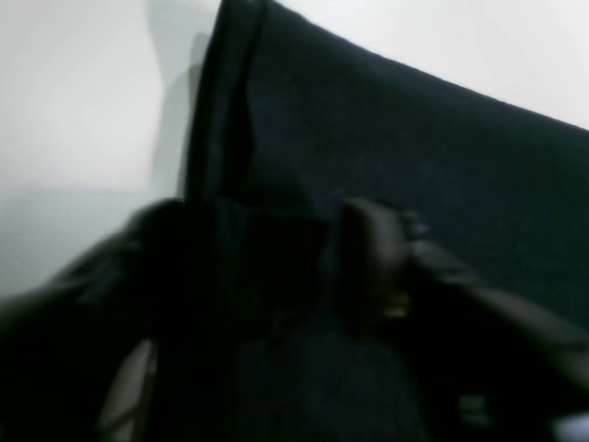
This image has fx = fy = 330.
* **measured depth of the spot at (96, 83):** 4.3 inches
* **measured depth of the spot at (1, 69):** 4.0 inches
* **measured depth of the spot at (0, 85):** 3.9 inches
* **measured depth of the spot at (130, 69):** 4.5 inches
